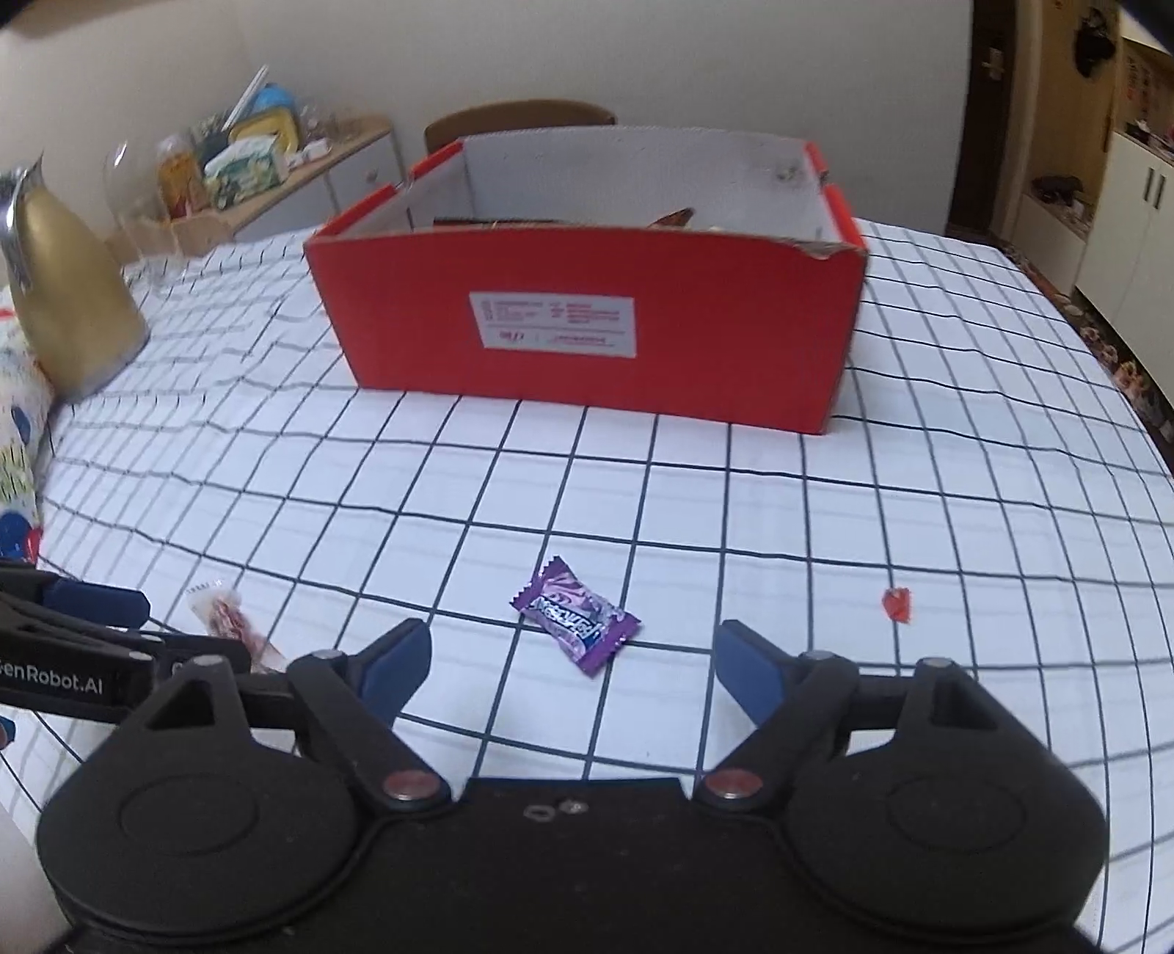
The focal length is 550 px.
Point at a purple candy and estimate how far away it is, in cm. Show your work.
Position in the image: (574, 613)
Edge pixels: (534, 576), (617, 651)
Span in the image = √((617 - 534)² + (651 - 576)²) = 112 px
True span ≈ 4.4 cm
Distance = focal length · true span / span in the image = 550 · 4.4 / 112 = 21.6 cm
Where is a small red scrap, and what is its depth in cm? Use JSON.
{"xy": [897, 604], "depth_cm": 19.4}
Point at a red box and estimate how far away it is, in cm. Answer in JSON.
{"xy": [588, 323], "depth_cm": 24.2}
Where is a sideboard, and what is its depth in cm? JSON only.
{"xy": [293, 213], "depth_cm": 72.9}
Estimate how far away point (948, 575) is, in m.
0.198
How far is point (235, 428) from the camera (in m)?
0.315
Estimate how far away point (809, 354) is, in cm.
22.2
